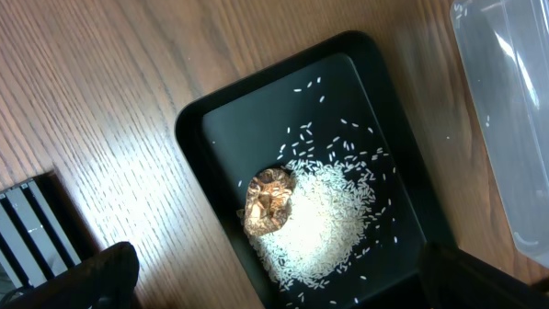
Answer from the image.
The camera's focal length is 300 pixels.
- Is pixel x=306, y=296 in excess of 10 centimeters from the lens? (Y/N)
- Y
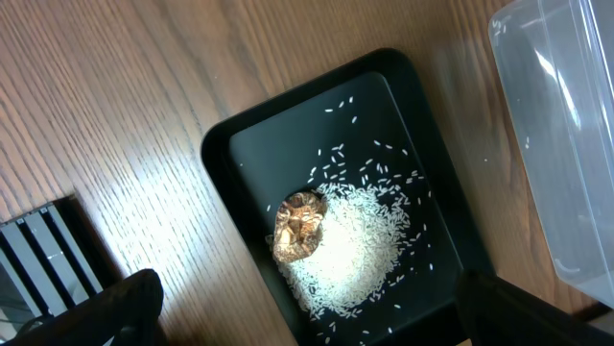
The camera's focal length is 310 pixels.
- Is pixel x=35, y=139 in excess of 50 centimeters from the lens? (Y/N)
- N
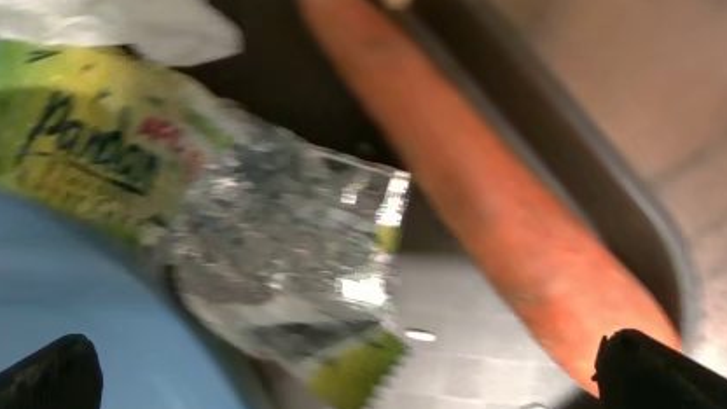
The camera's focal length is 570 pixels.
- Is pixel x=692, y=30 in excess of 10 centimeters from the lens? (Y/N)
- Y
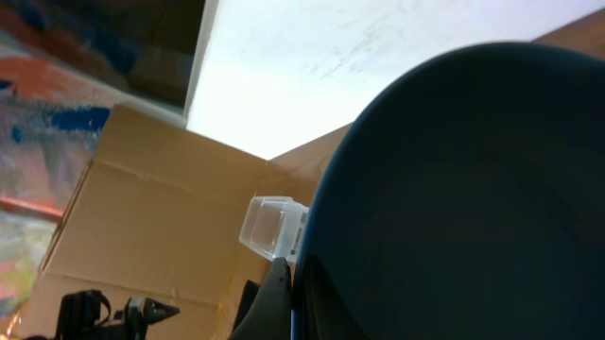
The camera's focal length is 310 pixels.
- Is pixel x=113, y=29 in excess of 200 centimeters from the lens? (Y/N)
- N
